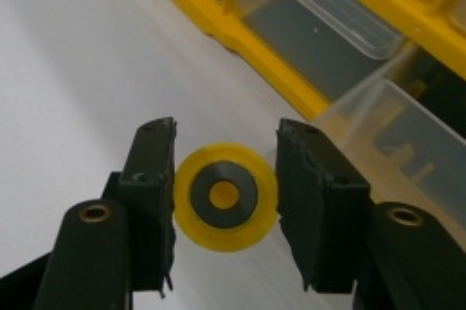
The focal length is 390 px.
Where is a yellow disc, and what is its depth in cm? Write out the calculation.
Location: (233, 238)
Edges: (225, 143), (225, 251)
Apparent size = 251 - 143 = 108 px
True size ≈ 2.4 cm
Distance = focal length * true size / apparent size = 390 * 2.4 / 108 = 8.7 cm
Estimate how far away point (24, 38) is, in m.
0.314
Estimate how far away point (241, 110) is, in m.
0.271
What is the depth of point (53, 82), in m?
0.291
